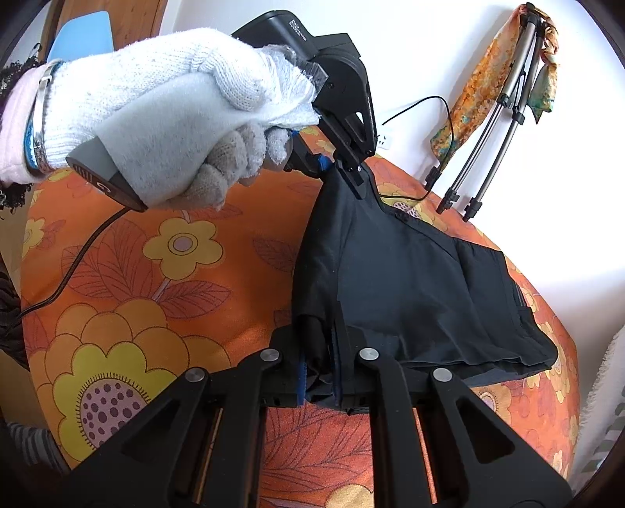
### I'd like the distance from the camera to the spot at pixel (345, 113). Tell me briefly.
The spot at pixel (345, 113) sits about 5.2 inches away.

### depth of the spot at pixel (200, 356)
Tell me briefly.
4.9 inches or so.

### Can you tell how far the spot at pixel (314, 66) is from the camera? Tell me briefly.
It's about 3.9 inches away.

